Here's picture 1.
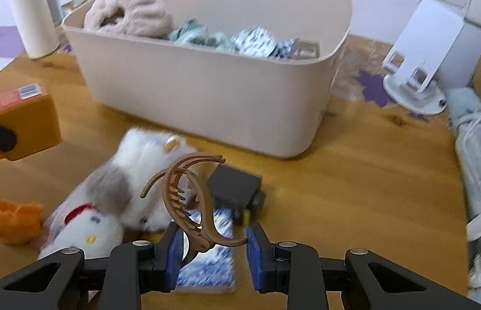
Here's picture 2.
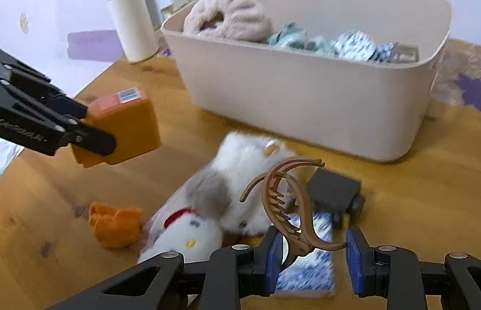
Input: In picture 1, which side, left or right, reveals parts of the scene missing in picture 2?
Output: Right
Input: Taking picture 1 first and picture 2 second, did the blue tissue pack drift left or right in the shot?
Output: Right
